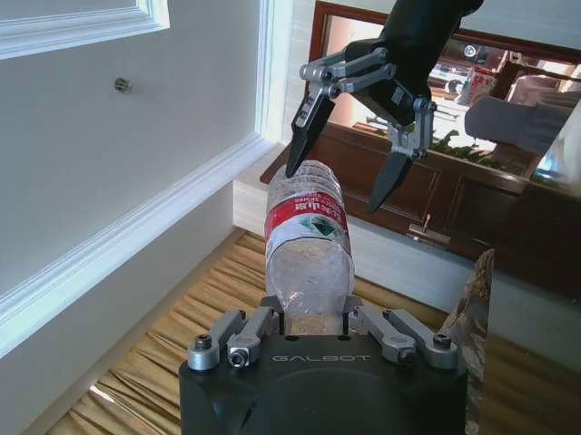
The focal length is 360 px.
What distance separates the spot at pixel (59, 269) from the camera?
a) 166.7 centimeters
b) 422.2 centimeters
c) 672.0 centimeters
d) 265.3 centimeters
a)
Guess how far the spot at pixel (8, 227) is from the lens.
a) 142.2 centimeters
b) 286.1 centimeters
a)
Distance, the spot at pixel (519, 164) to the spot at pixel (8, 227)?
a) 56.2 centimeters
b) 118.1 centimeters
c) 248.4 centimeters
c)
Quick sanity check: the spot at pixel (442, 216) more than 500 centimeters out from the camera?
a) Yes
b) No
b)
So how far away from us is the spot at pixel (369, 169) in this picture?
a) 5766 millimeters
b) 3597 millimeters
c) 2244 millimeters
c)
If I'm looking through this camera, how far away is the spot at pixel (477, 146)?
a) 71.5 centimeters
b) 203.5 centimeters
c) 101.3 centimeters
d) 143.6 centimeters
b)
